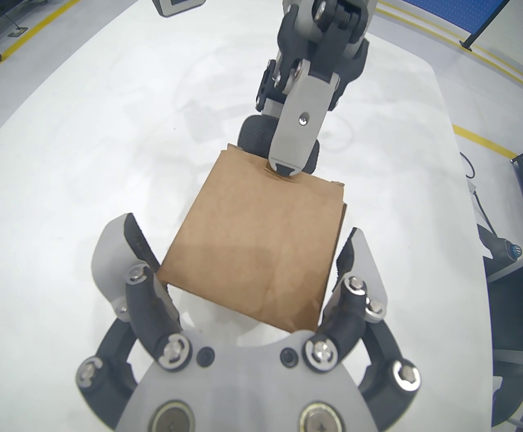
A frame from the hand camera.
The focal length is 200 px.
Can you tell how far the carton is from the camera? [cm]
9.9

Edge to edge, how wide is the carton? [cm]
8.0

